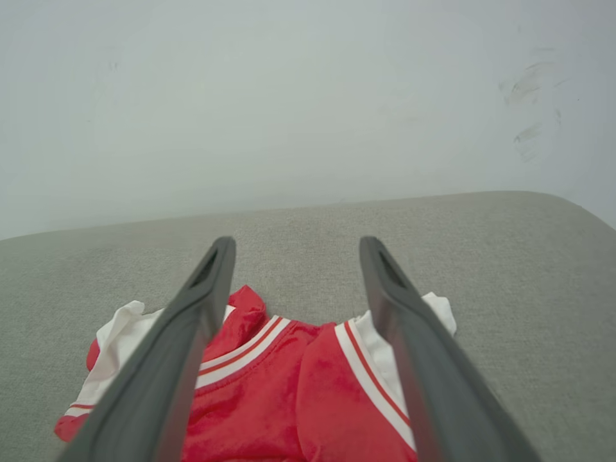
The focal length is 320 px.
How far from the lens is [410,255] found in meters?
0.37

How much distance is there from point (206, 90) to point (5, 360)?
515 mm

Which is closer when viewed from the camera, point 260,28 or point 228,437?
point 228,437

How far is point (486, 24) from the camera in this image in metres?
0.51

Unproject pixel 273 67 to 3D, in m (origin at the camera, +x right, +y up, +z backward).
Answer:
(-0.064, 0.300, -0.563)

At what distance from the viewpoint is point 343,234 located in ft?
1.38

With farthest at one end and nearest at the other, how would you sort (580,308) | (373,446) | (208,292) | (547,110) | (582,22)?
(547,110) > (582,22) > (580,308) > (373,446) > (208,292)

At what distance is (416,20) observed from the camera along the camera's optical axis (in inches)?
20.33

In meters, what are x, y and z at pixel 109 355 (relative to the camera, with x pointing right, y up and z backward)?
(-0.178, -0.112, -0.270)

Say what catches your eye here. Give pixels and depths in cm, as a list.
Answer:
- garment (294, 392): 21.7 cm

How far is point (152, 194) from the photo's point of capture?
2.358 feet

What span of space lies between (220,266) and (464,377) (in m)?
0.07

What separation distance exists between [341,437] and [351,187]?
545 millimetres

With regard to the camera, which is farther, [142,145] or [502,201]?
[142,145]

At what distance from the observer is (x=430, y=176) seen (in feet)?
2.17

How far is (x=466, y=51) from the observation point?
53.7 cm

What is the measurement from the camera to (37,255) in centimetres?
49.8

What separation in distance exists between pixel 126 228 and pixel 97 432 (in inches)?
22.15
